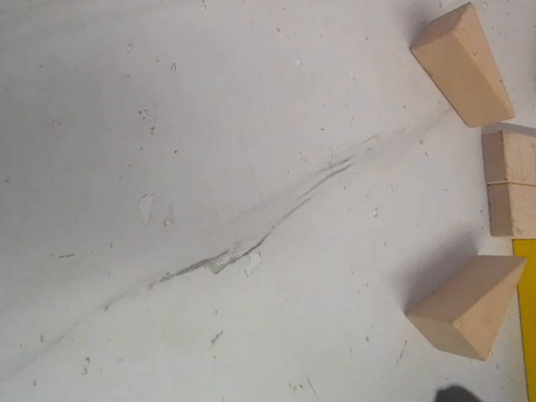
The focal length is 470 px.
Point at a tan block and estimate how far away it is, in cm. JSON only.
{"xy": [451, 48], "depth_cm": 26.0}
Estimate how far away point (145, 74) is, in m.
0.213
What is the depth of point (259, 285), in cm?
21.8
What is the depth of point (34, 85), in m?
0.193
